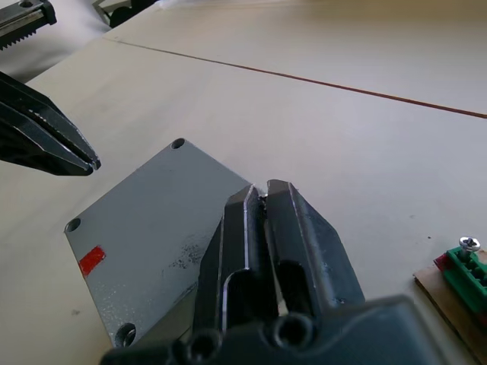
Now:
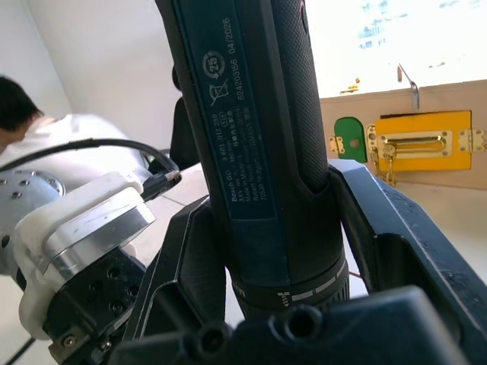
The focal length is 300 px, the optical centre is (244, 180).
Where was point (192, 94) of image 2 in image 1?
moved
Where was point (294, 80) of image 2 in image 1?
moved
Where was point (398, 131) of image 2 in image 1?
out of view
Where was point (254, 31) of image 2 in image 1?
moved
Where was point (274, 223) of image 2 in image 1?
moved
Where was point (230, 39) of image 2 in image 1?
moved
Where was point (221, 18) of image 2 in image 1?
moved
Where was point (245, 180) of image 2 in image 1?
moved
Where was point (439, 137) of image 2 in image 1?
out of view
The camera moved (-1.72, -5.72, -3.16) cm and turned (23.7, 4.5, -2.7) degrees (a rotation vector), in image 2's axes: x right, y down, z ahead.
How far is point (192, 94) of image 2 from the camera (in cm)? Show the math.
Match in image 1: it moved, so can't triangulate
Depth by eye: about 6.9 cm
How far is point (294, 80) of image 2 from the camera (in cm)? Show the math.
Match in image 1: it moved, so can't triangulate
Depth by eye: about 6.6 cm
